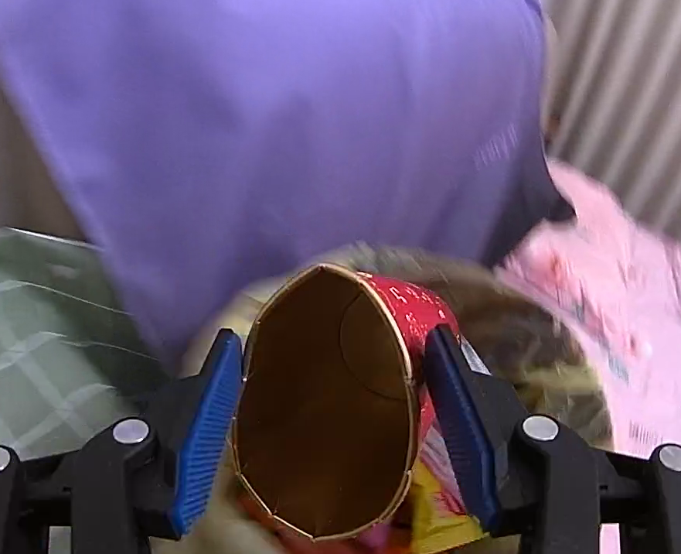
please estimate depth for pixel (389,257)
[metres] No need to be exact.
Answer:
0.28 metres
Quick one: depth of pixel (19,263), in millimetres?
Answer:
258 millimetres
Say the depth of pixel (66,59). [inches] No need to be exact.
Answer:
8 inches
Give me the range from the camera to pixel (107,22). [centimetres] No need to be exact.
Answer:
21 centimetres
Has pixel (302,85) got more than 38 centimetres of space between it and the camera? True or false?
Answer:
False
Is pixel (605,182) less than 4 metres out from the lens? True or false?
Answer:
True
